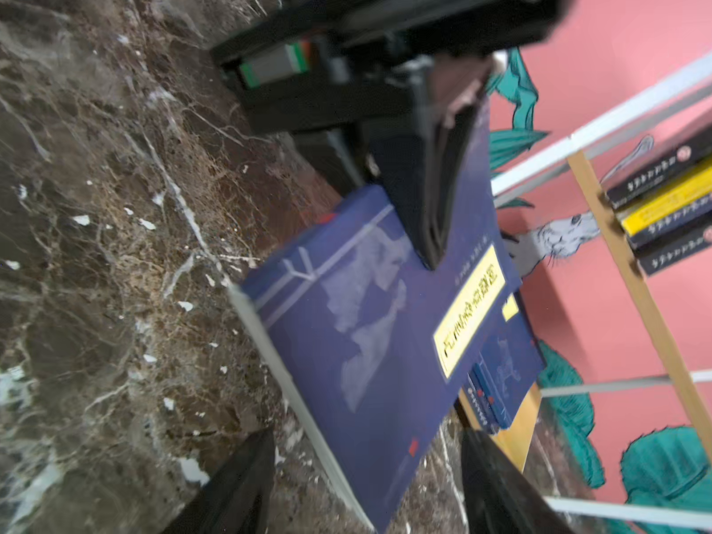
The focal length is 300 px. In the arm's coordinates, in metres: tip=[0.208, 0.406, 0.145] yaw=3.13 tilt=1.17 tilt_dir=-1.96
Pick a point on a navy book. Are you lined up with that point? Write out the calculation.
Navy book: pixel (370, 330)
Spot straight below the gripper: (345, 450)
Error right in the image ~ -0.002 m
Error up in the image ~ 0.033 m
Image right, in the arm's axes = (cos(yaw), sin(yaw)) = (cos(3.13), sin(3.13)) = (-1.000, 0.012)
Image up, in the arm's axes = (-sin(yaw), cos(yaw)) = (-0.012, -1.000)
Move = error right * image right + error up * image up = -0.002 * (-1.000, 0.012) + 0.033 * (-0.012, -1.000) = (0.002, -0.033) m
Goal = tip + move = (0.208, 0.406) + (0.002, -0.033) = (0.210, 0.373) m
Distance to move = sqrt(0.002**2 + (-0.033)**2) = 0.033 m
Lined up (within 0.02 m)? 0.033 >= 0.02, so no
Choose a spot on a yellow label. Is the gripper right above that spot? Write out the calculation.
Yellow label: pixel (480, 290)
Spot straight below the gripper: (345, 450)
Error right in the image ~ 0.091 m
Error up in the image ~ 0.084 m
Image right, in the arm's axes = (cos(yaw), sin(yaw)) = (cos(3.13), sin(3.13)) = (-1.000, 0.012)
Image up, in the arm's axes = (-sin(yaw), cos(yaw)) = (-0.012, -1.000)
Move = error right * image right + error up * image up = 0.091 * (-1.000, 0.012) + 0.084 * (-0.012, -1.000) = (-0.092, -0.083) m
Goal = tip + move = (0.208, 0.406) + (-0.092, -0.083) = (0.116, 0.323) m
Distance to move = sqrt((-0.092)**2 + (-0.083)**2) = 0.124 m
Lined up (within 0.02 m)? 0.124 >= 0.02, so no
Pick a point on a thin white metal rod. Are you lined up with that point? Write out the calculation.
Thin white metal rod: pixel (629, 512)
Spot straight below the gripper: (345, 450)
Error right in the image ~ 0.308 m
Error up in the image ~ -0.031 m
Image right, in the arm's axes = (cos(yaw), sin(yaw)) = (cos(3.13), sin(3.13)) = (-1.000, 0.012)
Image up, in the arm's axes = (-sin(yaw), cos(yaw)) = (-0.012, -1.000)
Move = error right * image right + error up * image up = 0.308 * (-1.000, 0.012) + (-0.031) * (-0.012, -1.000) = (-0.308, 0.035) m
Goal = tip + move = (0.208, 0.406) + (-0.308, 0.035) = (-0.100, 0.441) m
Distance to move = sqrt((-0.308)**2 + 0.035**2) = 0.310 m
Lined up (within 0.02 m)? 0.310 >= 0.02, so no
